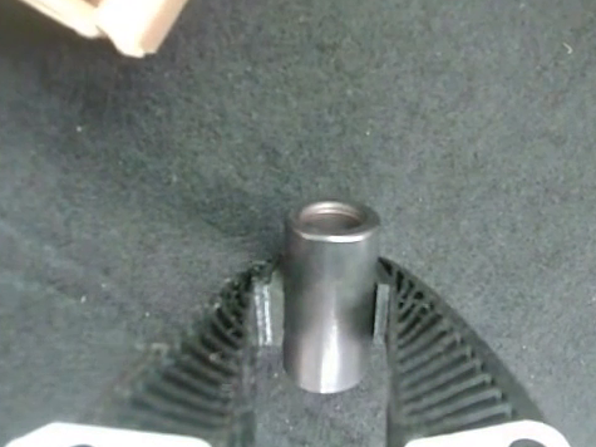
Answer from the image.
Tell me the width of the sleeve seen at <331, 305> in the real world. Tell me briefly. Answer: The true width of the sleeve seen at <331, 305> is 2 centimetres.
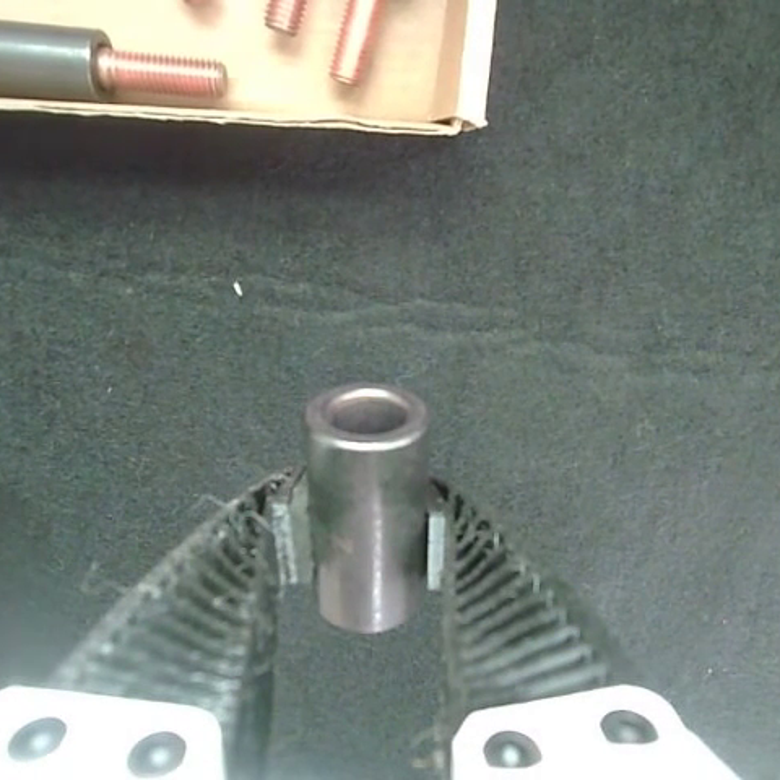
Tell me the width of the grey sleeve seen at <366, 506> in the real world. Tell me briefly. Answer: The true width of the grey sleeve seen at <366, 506> is 2 centimetres.
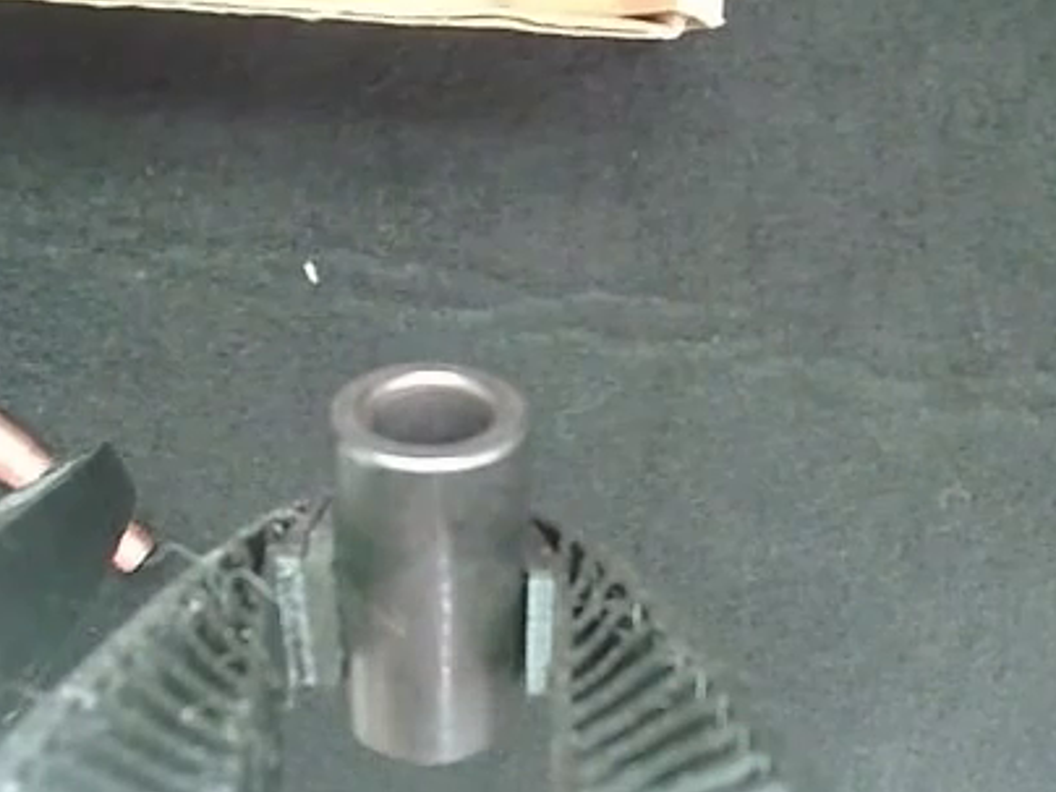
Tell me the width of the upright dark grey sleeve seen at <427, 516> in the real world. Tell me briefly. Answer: The true width of the upright dark grey sleeve seen at <427, 516> is 2 centimetres.
